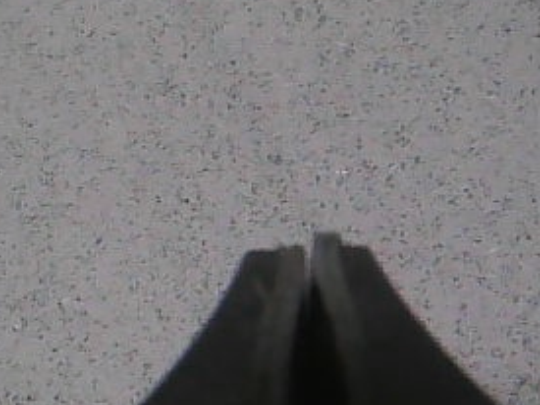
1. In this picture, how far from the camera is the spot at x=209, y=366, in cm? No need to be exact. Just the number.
9
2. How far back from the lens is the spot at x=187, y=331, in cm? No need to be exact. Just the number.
44
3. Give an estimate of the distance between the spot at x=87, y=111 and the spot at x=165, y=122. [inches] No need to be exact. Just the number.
2
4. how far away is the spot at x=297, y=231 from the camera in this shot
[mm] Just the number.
445
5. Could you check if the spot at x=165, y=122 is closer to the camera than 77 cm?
Yes
